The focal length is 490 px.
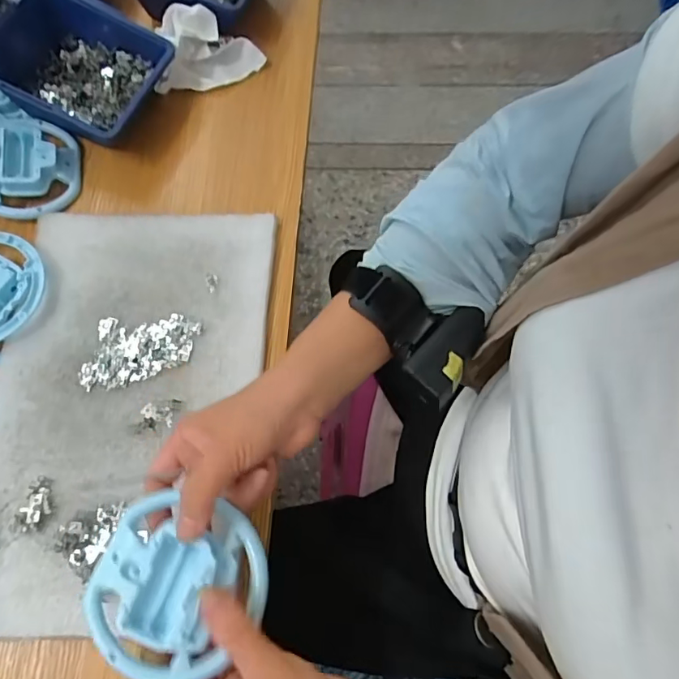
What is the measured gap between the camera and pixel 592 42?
4.774ft

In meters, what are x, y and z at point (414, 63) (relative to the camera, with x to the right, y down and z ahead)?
(0.199, -0.745, 1.370)

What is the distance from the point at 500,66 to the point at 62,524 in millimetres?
1497

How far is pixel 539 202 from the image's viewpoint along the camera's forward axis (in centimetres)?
29.9

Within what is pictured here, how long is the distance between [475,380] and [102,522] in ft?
0.966

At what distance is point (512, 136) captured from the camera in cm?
30.8

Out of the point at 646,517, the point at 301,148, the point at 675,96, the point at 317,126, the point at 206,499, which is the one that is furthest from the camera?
the point at 317,126

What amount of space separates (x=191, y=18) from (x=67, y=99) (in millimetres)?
138

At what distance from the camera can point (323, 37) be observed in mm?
1436

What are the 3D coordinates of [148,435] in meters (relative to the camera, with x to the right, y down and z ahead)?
(-0.146, 0.073, 0.365)

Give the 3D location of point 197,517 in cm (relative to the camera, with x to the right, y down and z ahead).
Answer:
(-8.0, 10.0, 26.8)

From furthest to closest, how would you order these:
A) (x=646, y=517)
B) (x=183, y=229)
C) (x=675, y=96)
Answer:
(x=183, y=229) → (x=675, y=96) → (x=646, y=517)

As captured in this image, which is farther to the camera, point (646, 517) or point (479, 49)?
point (479, 49)

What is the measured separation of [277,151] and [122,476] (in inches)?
12.91

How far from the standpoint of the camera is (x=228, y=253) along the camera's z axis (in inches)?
16.60

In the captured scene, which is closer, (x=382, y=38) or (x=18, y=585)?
(x=18, y=585)

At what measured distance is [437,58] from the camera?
1368mm

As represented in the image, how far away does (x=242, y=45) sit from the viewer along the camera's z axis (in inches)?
19.33

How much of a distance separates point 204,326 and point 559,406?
273 mm

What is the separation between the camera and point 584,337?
8.75 inches

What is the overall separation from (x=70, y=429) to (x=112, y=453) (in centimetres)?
4.0

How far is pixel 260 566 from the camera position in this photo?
0.945ft

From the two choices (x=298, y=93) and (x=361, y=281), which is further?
(x=298, y=93)
